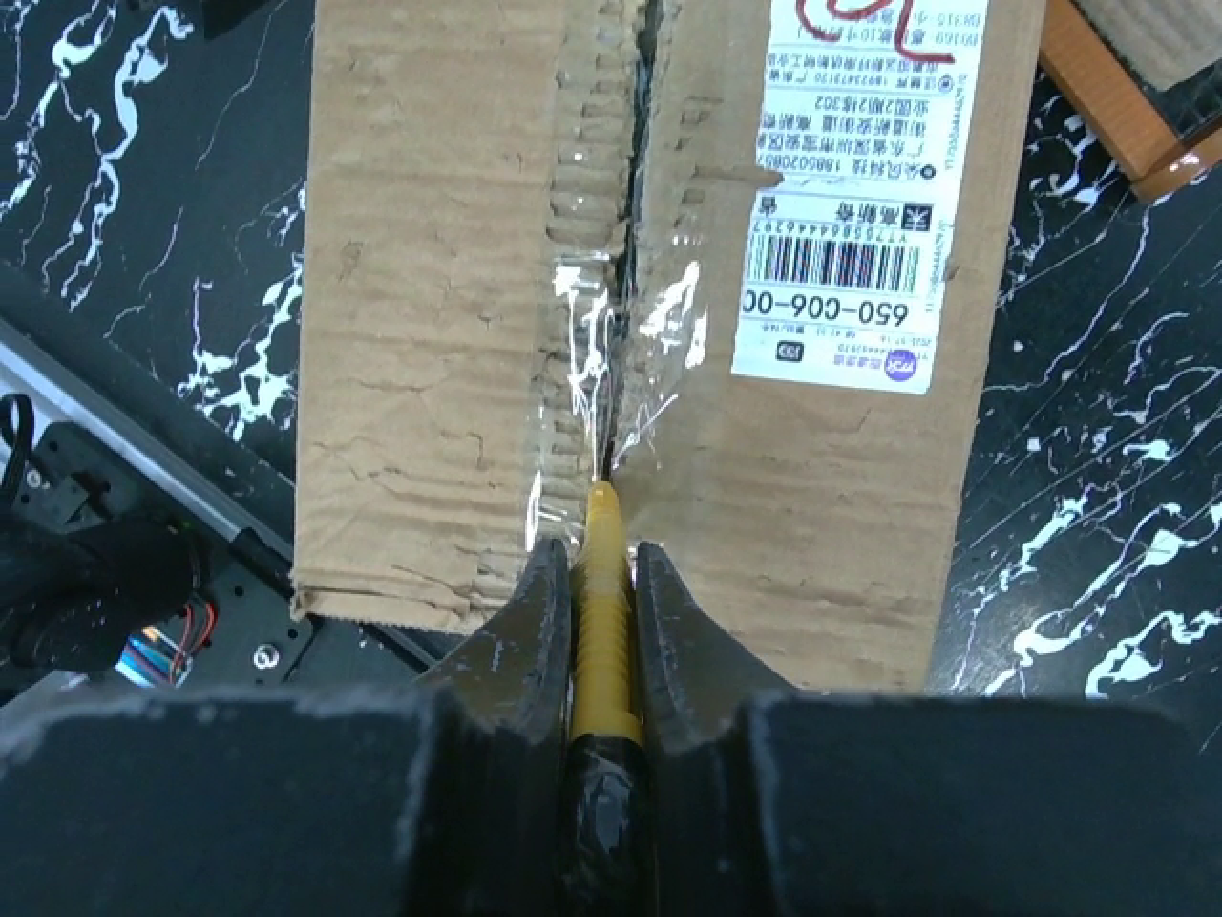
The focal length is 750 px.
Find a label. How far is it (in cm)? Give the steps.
Position in the image: (871, 81)
Edges: (783, 179), (958, 198)
Size in the image = √((958 - 783)² + (198 - 179)²) = 176 px
Real size ≈ 4.3 cm
Depth = focal length · real size / size in the image = 750 · 4.3 / 176 = 18.3 cm
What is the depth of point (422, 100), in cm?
19.8
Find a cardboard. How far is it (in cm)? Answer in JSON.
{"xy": [472, 125], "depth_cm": 19.7}
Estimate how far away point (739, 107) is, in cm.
18.6
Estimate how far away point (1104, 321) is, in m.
0.351
